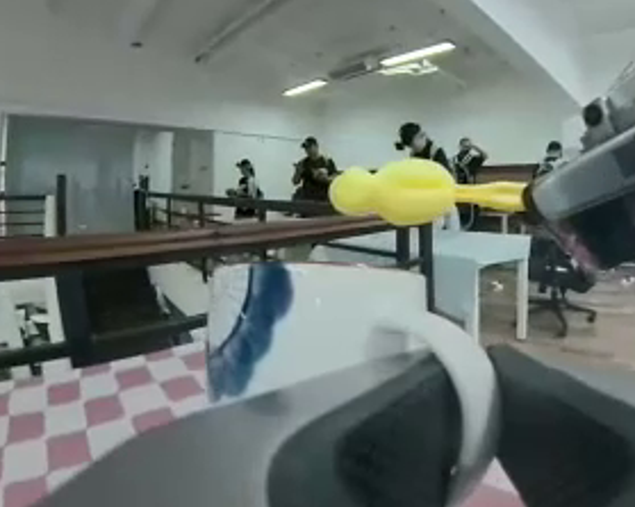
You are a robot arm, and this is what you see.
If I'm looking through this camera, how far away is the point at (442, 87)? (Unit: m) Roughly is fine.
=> 4.0 metres
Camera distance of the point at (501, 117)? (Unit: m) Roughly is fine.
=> 3.5 metres
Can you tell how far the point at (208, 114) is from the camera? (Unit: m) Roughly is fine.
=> 5.1 metres
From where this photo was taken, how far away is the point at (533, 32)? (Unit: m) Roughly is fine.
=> 1.6 metres
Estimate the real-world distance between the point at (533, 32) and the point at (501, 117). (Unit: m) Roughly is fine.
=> 2.0 metres
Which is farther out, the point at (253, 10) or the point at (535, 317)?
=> the point at (253, 10)
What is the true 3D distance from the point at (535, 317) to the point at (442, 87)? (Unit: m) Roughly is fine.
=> 3.3 metres
